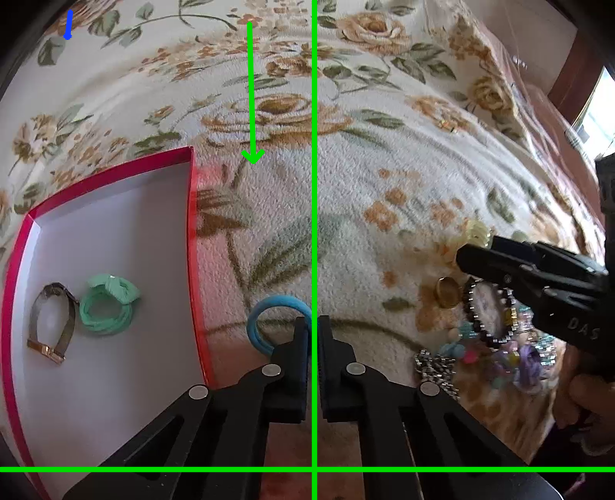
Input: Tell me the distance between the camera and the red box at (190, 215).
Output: 4.8 inches.
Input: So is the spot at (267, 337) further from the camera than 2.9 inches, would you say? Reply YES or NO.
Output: YES.
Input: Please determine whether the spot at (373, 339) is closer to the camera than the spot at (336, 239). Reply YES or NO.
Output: YES.
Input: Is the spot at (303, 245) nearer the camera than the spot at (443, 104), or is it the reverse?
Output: The spot at (303, 245).
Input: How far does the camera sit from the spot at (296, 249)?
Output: 5.2 inches.
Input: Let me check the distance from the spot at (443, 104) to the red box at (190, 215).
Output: 14.9 inches.
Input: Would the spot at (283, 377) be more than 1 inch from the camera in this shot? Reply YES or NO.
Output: YES.
